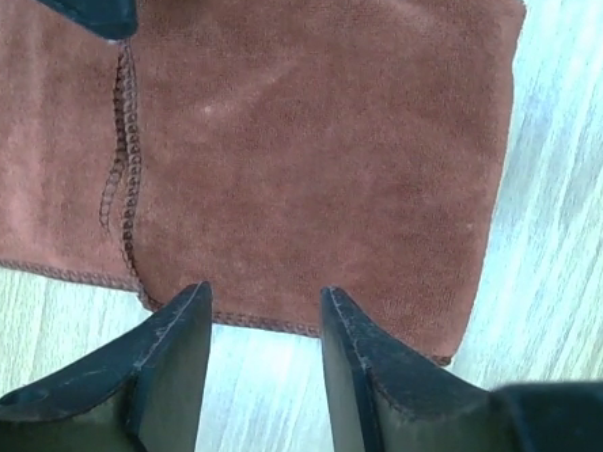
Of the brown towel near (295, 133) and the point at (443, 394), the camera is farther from the brown towel near (295, 133).
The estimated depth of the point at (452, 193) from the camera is 8.3 inches.
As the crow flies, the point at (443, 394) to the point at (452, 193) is 5.8 inches.
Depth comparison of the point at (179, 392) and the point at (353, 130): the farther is the point at (353, 130).
